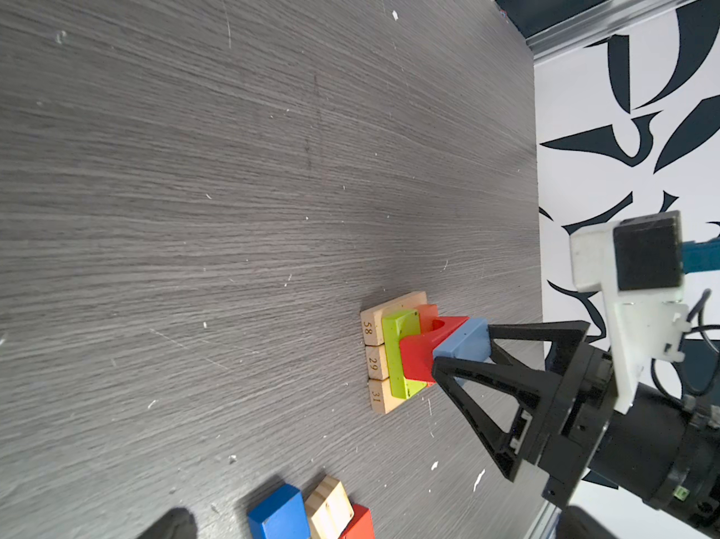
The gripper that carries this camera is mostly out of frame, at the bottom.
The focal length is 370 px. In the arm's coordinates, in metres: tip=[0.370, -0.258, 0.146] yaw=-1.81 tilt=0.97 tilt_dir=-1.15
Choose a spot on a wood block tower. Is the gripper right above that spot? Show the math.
Wood block tower: at (403, 351)
Going straight down, the gripper lands at: (161, 444)
Offset right in the picture ≈ 0.150 m
Offset up in the picture ≈ 0.040 m
Picture right, in the arm's axes = (cos(yaw), sin(yaw)) = (cos(-1.81), sin(-1.81)) = (-0.237, -0.972)
Picture up, in the arm's axes = (-sin(yaw), cos(yaw)) = (0.972, -0.237)
Move = offset right * picture right + offset up * picture up = 0.150 * (-0.237, -0.972) + 0.040 * (0.972, -0.237) = (0.003, -0.155) m
New position = tip + move = (0.370, -0.258) + (0.003, -0.155) = (0.373, -0.413) m
Length of the move = sqrt(0.003^2 + (-0.155)^2) = 0.155 m
Lined up (within 0.02 m)? 0.155 >= 0.02, so no
